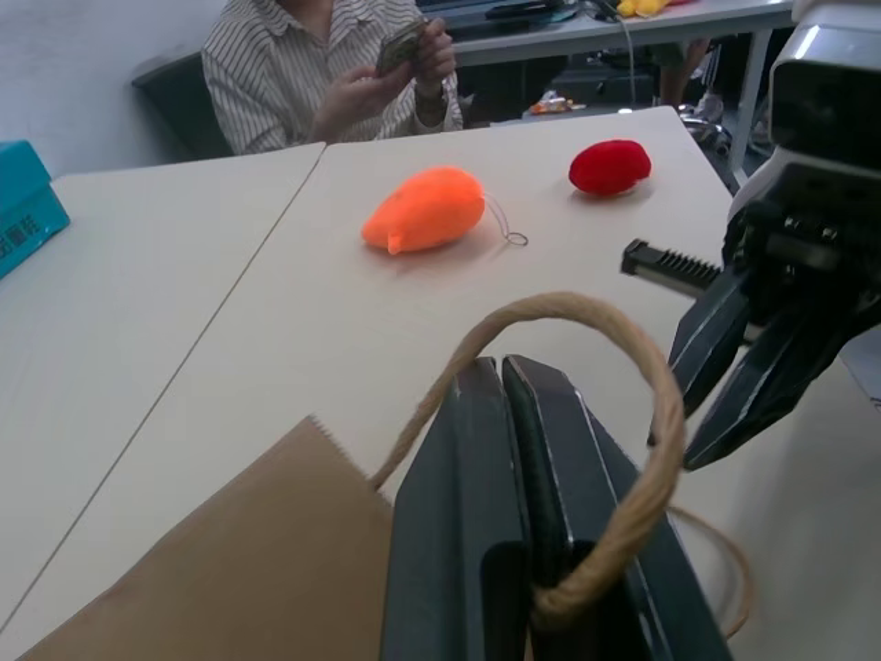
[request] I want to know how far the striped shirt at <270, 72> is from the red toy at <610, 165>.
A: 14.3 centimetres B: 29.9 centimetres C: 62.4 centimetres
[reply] C
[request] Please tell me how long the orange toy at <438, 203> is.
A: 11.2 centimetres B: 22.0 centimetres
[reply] A
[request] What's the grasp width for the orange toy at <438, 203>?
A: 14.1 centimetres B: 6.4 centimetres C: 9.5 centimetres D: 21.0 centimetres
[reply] B
